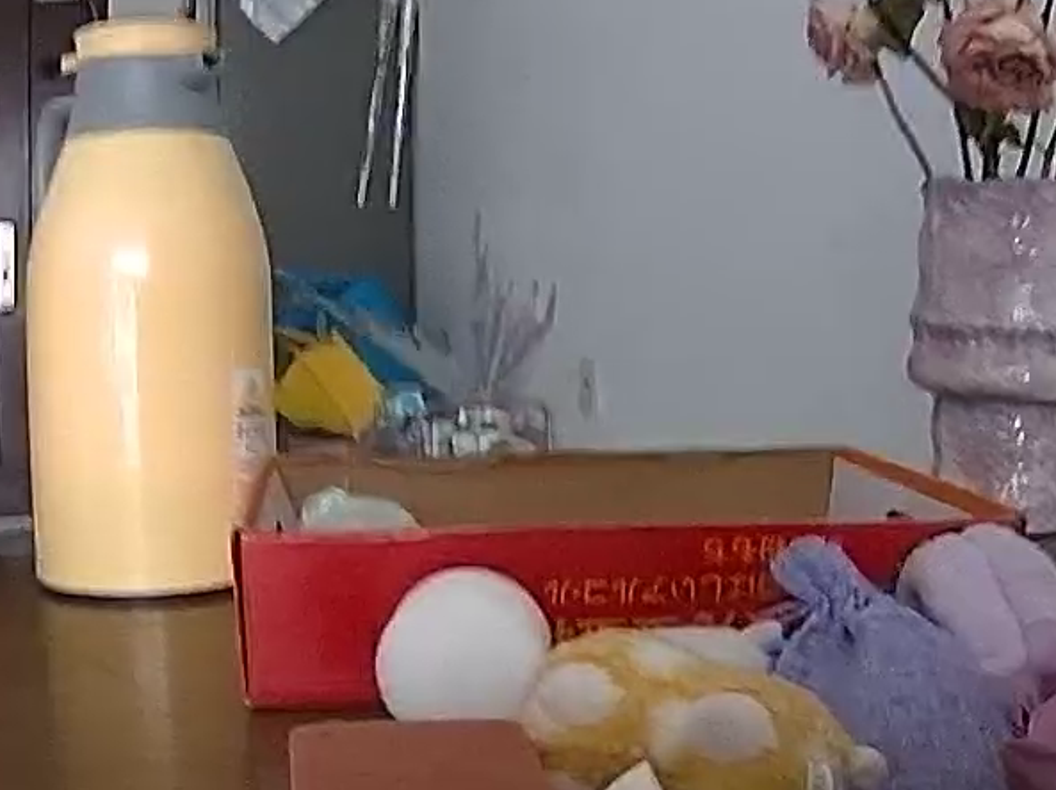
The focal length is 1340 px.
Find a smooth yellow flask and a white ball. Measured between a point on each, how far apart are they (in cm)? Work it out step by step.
Smooth yellow flask: at (150, 331), depth ≈ 67.7 cm
White ball: at (462, 643), depth ≈ 46.1 cm
Difference across the image ≈ 21.8 cm
Depth difference = 67.7 − 46.1 = 21.6 cm
Straight-line distance = √(difference across the image² + depth difference²) = √(21.8² + 21.6²) = 30.7 cm
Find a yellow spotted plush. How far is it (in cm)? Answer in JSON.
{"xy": [702, 741], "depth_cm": 35.7}
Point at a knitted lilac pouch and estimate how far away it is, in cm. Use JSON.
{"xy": [898, 714], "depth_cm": 39.7}
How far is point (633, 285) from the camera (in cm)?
203.7
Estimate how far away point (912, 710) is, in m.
0.398
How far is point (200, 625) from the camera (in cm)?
64.3
